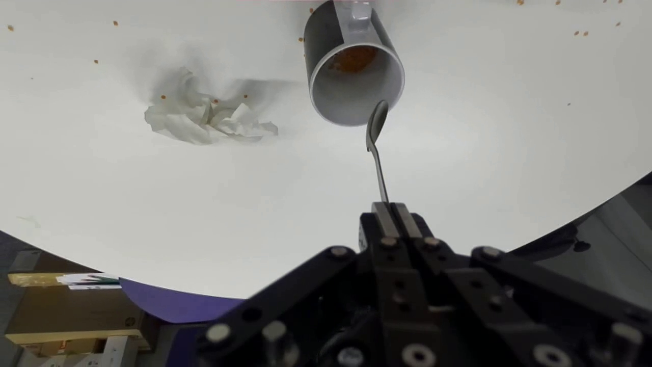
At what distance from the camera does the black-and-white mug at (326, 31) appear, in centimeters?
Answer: 31.4 cm
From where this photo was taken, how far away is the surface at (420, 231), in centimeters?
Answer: 14.1 cm
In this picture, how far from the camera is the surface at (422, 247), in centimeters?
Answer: 12.3 cm
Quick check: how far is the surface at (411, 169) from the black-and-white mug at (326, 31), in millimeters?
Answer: 304 mm
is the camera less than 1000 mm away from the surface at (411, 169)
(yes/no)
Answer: Yes
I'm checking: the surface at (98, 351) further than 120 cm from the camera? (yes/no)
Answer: Yes
